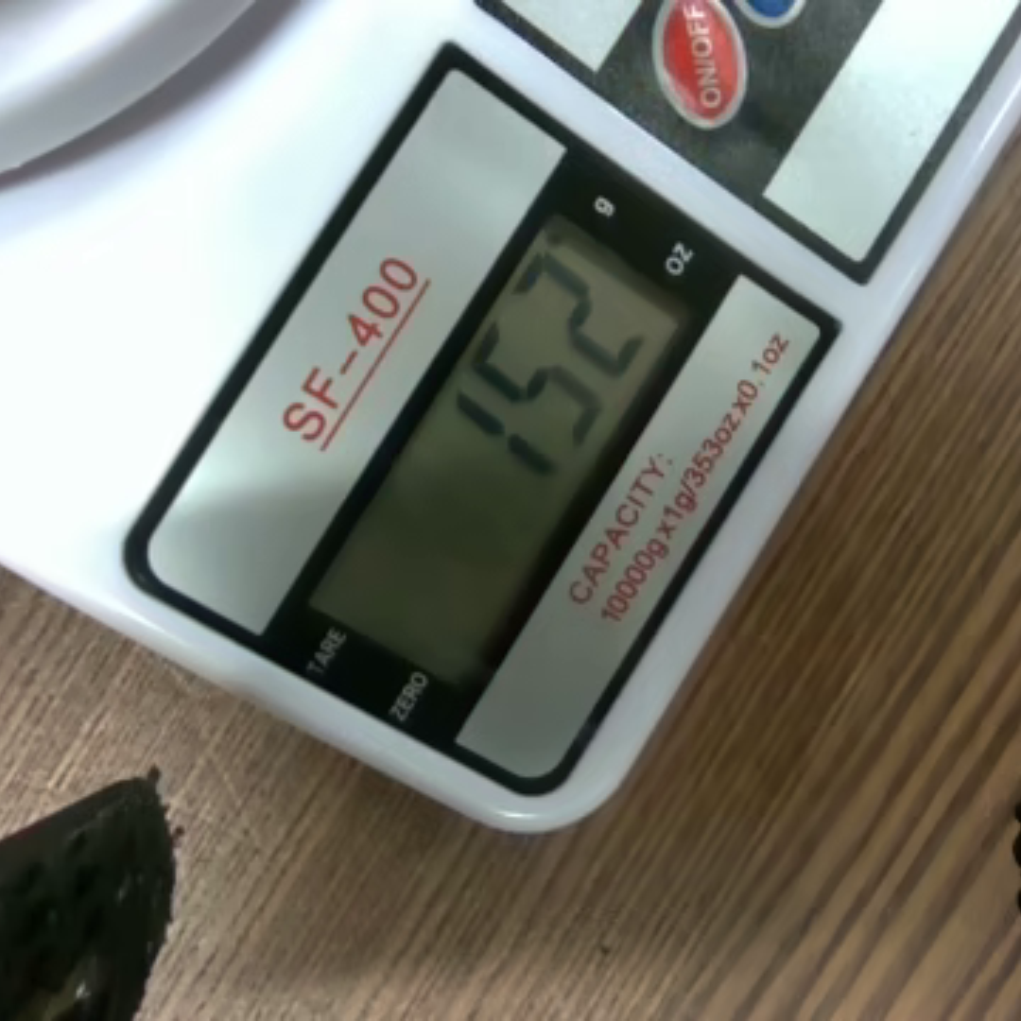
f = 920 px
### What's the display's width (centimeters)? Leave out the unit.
2.0

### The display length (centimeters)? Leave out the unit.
5.1

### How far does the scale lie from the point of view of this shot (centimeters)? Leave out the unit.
10.1

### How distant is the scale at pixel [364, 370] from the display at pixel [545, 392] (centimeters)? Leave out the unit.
2.0

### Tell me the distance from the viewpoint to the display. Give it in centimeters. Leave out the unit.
10.5

